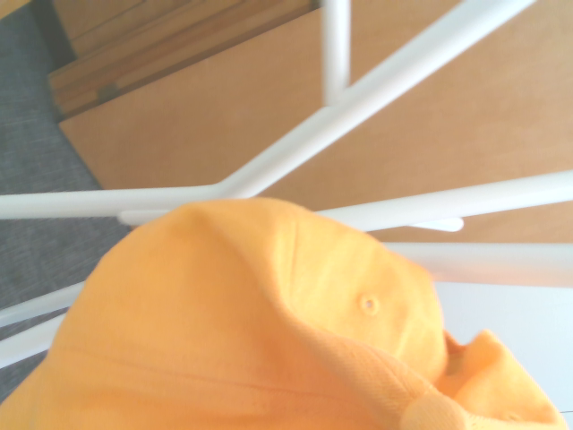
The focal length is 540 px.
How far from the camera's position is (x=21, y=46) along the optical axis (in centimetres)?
172.6

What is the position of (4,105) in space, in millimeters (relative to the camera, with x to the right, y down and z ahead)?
(-843, -311, 1630)

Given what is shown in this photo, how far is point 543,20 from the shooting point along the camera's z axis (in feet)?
4.242

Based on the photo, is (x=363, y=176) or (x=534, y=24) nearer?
(x=534, y=24)

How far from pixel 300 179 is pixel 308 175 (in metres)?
0.034

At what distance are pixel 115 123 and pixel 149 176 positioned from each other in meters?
0.196

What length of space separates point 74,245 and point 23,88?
20.31 inches

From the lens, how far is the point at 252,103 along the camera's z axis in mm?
1551

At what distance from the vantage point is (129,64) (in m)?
1.628

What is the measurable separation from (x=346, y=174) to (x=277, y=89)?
325 mm

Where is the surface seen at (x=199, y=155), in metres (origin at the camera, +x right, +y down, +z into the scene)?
(-0.272, -0.167, 1.669)

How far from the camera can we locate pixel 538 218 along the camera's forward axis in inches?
59.19

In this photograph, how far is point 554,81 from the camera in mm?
1339

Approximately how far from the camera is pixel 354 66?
146.5 centimetres

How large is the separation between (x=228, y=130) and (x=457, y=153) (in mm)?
653

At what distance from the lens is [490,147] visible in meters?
1.469

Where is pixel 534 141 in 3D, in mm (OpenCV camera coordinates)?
(638, -178, 1419)

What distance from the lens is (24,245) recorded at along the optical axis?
1614mm

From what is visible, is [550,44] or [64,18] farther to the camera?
[64,18]

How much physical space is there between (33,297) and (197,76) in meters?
0.803

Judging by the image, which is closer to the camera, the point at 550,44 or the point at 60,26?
the point at 550,44
